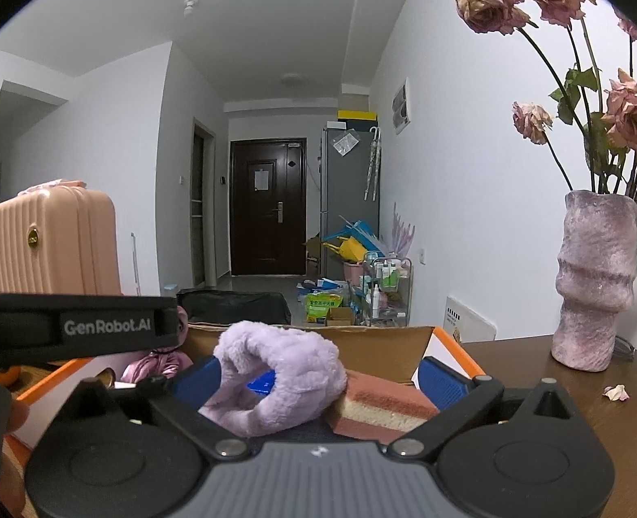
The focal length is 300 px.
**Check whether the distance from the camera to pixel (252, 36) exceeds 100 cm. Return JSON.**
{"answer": true}

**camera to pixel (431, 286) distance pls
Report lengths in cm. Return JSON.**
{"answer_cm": 149}

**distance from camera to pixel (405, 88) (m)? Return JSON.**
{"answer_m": 1.74}

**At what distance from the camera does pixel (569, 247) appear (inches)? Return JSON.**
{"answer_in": 12}

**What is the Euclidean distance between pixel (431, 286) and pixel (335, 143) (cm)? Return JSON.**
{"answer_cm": 175}

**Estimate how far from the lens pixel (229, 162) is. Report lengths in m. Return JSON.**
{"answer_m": 4.32}

